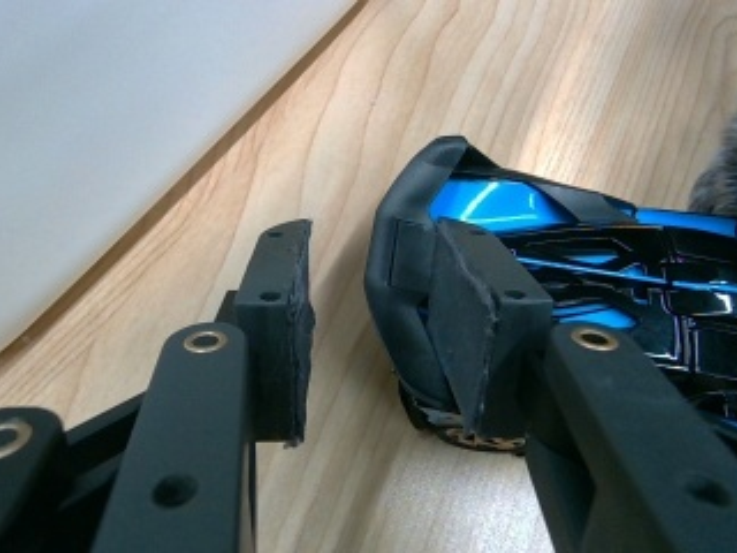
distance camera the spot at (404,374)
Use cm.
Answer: ~10.3 cm.
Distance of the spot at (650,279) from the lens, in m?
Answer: ~0.100 m.
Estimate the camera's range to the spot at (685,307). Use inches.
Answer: ~3.8 in.
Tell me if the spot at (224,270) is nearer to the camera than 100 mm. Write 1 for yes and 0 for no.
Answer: 0
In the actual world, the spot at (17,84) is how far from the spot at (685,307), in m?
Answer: ~0.132 m.
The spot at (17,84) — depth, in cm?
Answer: ~9.0 cm.
